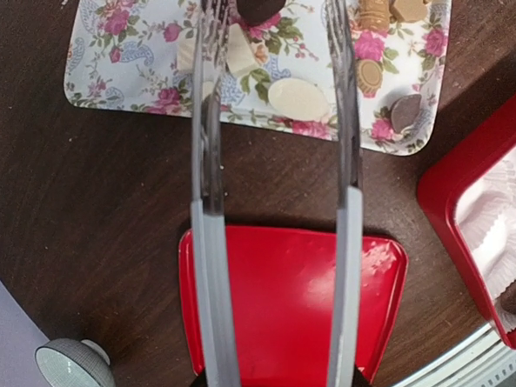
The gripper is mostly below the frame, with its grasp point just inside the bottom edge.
Ignoring sideways offset, the floral tray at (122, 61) is ahead of the fingertips along the gripper's pointing direction by 6.4 inches.
Seen from the wrist camera, the red box at (442, 186) is offset from the fingertips by 4.2 inches right.
Lining up the fingers on the floral tray means moving them 5.1 inches left and 4.8 inches up.
The dark chocolate at (514, 299) is positioned to the gripper's right.
The camera is separated from the red box at (442, 186) by 6.7 inches.
From the lens, the dark chocolate at (514, 299) is about 8.3 inches away.
